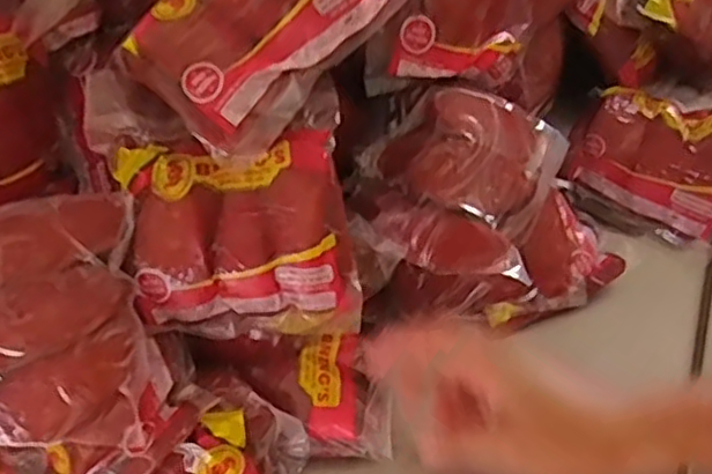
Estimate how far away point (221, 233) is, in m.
0.403
